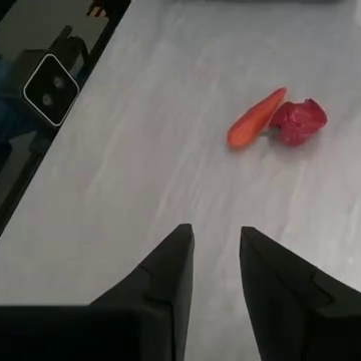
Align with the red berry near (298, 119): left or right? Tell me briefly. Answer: Easy: right.
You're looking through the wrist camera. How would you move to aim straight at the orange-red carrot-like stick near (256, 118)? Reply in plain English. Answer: Needs 0.033 m to the right and 0.019 m up to point at the orange-red carrot-like stick near (256, 118).
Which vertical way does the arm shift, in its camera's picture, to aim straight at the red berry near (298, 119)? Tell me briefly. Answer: Should be up.
